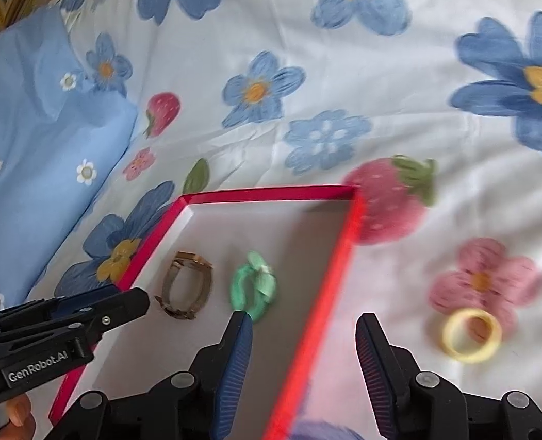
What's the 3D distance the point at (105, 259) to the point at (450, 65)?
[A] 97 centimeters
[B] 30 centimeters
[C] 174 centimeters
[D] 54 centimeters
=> [D] 54 centimeters
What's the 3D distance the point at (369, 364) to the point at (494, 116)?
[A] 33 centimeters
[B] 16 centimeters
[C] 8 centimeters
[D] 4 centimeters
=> [A] 33 centimeters
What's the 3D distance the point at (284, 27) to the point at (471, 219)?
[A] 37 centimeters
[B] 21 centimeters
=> [A] 37 centimeters
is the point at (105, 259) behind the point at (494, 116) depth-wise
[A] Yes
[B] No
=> [A] Yes
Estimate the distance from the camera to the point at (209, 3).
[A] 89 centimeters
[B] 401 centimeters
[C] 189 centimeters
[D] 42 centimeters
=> [D] 42 centimeters
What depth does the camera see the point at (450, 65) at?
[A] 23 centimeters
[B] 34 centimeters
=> [B] 34 centimeters
